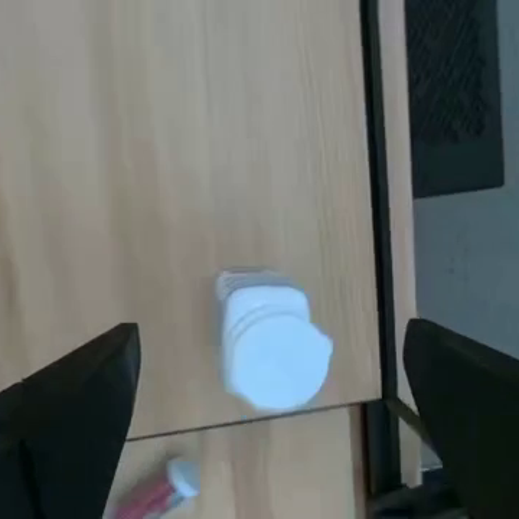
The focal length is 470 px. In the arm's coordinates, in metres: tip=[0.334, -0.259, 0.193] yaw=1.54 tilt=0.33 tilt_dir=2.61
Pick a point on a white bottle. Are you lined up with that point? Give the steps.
White bottle: at (276, 348)
Spot straight below the gripper: (204, 274)
Gap right in the picture: about 0.020 m
Gap up in the picture: about -0.021 m
Picture right, in the arm's axes = (cos(yaw), sin(yaw)) = (cos(1.54), sin(1.54)) = (0.031, 1.000)
Picture up, in the arm's axes = (-sin(yaw), cos(yaw)) = (-1.000, 0.031)
Move = gap right * picture right + gap up * picture up = 0.020 * (0.031, 1.000) + (-0.021) * (-1.000, 0.031) = (0.022, 0.019) m
Goal = tip + move = (0.334, -0.259) + (0.022, 0.019) = (0.356, -0.240) m
Length of the move = sqrt(0.022^2 + 0.019^2) = 0.029 m
Lined up (within 0.02 m)? 0.029 >= 0.02, so no
